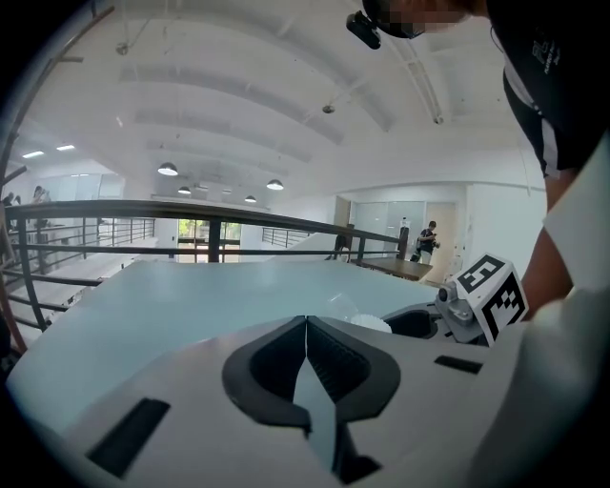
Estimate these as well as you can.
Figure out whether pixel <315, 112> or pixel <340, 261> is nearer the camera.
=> pixel <340, 261>
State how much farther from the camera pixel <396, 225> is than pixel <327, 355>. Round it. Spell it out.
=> thirteen feet
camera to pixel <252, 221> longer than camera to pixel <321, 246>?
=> no
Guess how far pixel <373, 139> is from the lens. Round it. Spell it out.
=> nine feet
